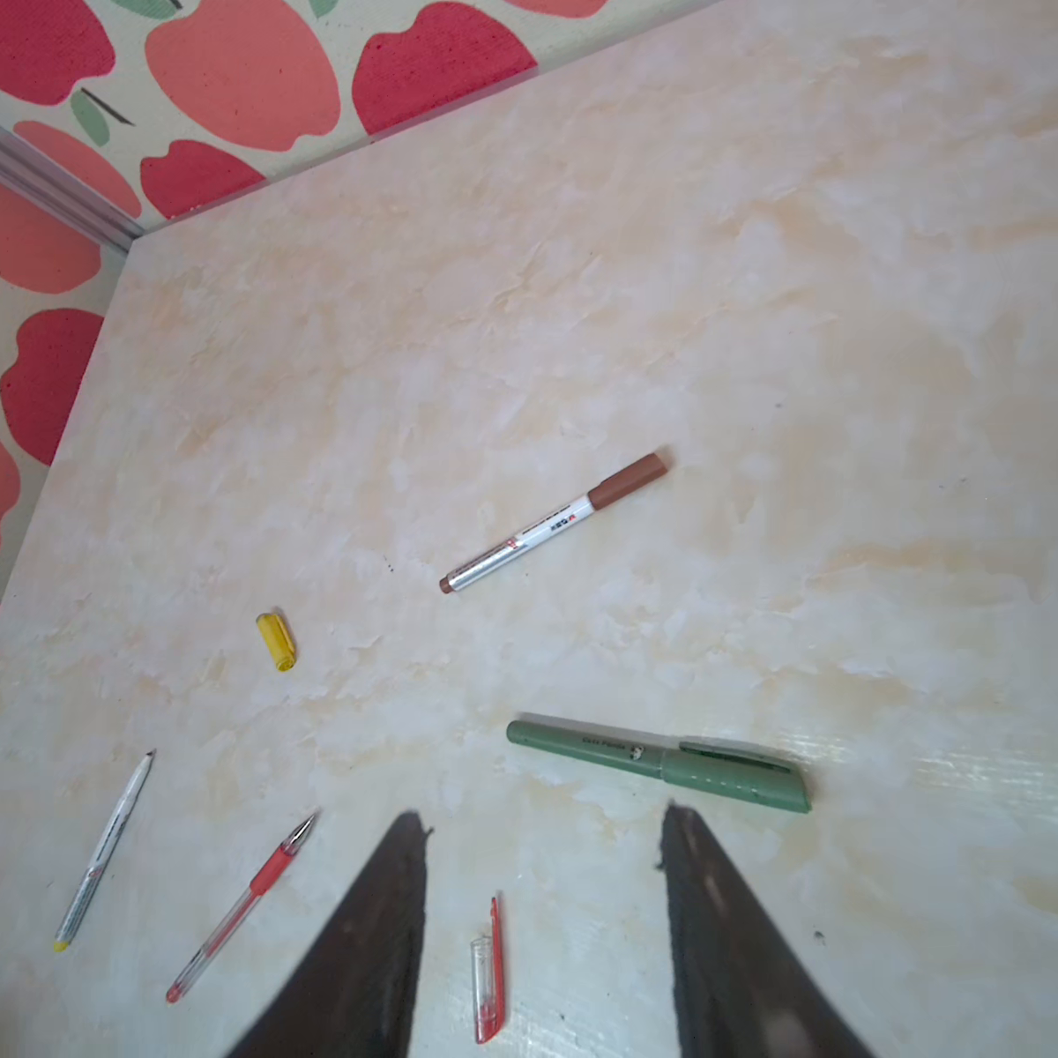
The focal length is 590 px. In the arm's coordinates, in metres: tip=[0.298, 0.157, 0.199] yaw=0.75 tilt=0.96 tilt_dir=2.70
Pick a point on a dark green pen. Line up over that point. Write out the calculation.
Dark green pen: at (736, 773)
Going straight down, the gripper lands at: (742, 796)
Gap right in the image ≈ -0.002 m
Gap up in the image ≈ 0.008 m
Image right, in the arm's axes = (cos(yaw), sin(yaw)) = (cos(0.75), sin(0.75)) = (0.732, 0.682)
Image up, in the arm's axes = (-sin(yaw), cos(yaw)) = (-0.682, 0.732)
Move = gap right × image right + gap up × image up = -0.002 × (0.732, 0.682) + 0.008 × (-0.682, 0.732) = (-0.007, 0.004) m
Target = tip + move = (0.298, 0.157) + (-0.007, 0.004) = (0.291, 0.161) m
Length of the move = √((-0.007)² + 0.004²) = 0.008 m
Lined up already (within 0.02 m)? 0.008 < 0.02, so yes
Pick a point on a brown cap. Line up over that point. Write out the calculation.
Brown cap: at (630, 479)
Going straight down, the gripper lands at: (742, 796)
Gap right in the image ≈ -0.037 m
Gap up in the image ≈ 0.138 m
Image right, in the arm's axes = (cos(yaw), sin(yaw)) = (cos(0.75), sin(0.75)) = (0.732, 0.682)
Image up, in the arm's axes = (-sin(yaw), cos(yaw)) = (-0.682, 0.732)
Move = gap right × image right + gap up × image up = -0.037 × (0.732, 0.682) + 0.138 × (-0.682, 0.732) = (-0.121, 0.076) m
Target = tip + move = (0.298, 0.157) + (-0.121, 0.076) = (0.177, 0.233) m
Length of the move = √((-0.121)² + 0.076²) = 0.143 m
Lined up already (within 0.02 m)? 0.143 ≥ 0.02, so no
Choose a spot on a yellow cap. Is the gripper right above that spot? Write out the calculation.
Yellow cap: at (271, 626)
Going straight down, the gripper lands at: (742, 796)
Gap right in the image ≈ -0.293 m
Gap up in the image ≈ 0.093 m
Image right, in the arm's axes = (cos(yaw), sin(yaw)) = (cos(0.75), sin(0.75)) = (0.732, 0.682)
Image up, in the arm's axes = (-sin(yaw), cos(yaw)) = (-0.682, 0.732)
Move = gap right × image right + gap up × image up = -0.293 × (0.732, 0.682) + 0.093 × (-0.682, 0.732) = (-0.278, -0.132) m
Target = tip + move = (0.298, 0.157) + (-0.278, -0.132) = (0.020, 0.025) m
Length of the move = √((-0.278)² + (-0.132)²) = 0.308 m
Lined up (within 0.02 m)? 0.308 ≥ 0.02, so no
